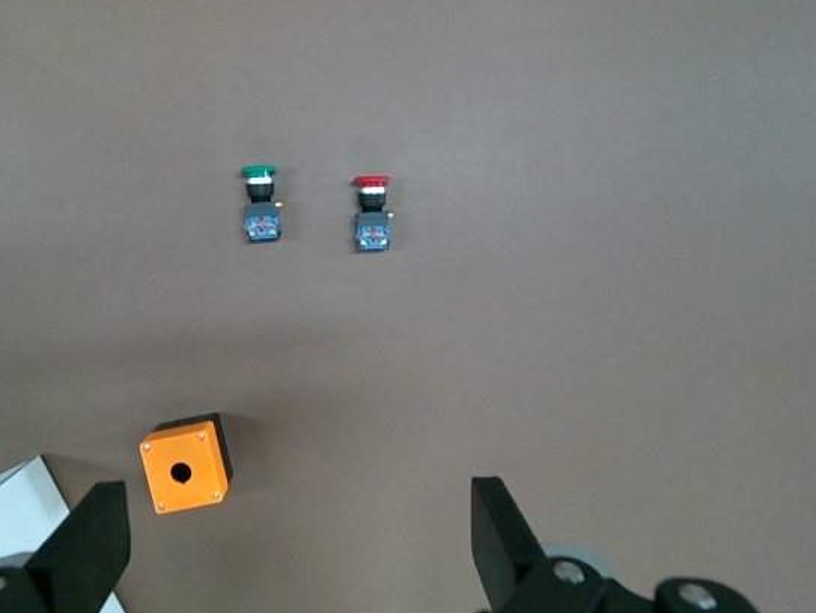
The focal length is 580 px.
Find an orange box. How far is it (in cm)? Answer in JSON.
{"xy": [187, 463], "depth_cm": 59.6}
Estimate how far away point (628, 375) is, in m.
0.649
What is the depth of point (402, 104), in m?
0.625
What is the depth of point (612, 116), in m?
0.624
